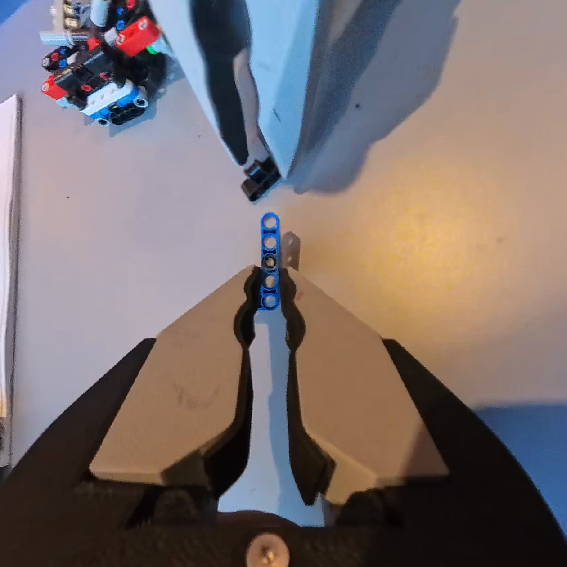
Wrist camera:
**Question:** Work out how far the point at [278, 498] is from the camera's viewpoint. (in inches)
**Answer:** 6.0 inches.

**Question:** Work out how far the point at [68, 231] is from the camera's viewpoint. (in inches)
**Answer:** 9.3 inches.

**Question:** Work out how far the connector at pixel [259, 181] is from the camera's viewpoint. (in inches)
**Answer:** 6.7 inches.

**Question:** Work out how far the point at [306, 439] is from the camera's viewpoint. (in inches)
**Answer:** 2.7 inches.

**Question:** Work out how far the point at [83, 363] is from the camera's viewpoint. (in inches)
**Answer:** 8.5 inches.

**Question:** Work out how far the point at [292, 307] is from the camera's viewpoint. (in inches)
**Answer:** 4.2 inches.

